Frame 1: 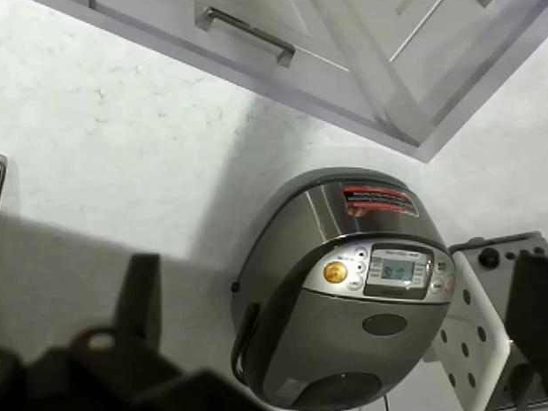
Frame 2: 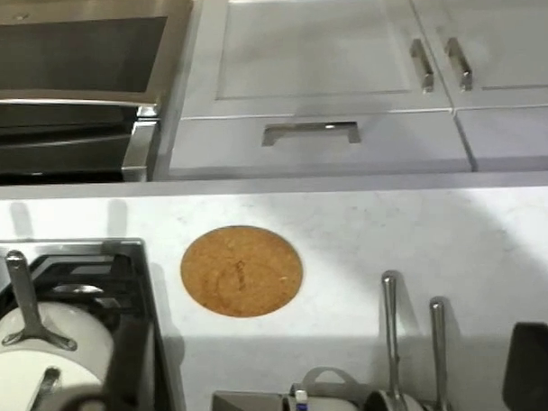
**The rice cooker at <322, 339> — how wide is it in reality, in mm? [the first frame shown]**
259 millimetres

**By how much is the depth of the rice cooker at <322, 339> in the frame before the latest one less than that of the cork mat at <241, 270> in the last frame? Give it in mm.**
200 millimetres

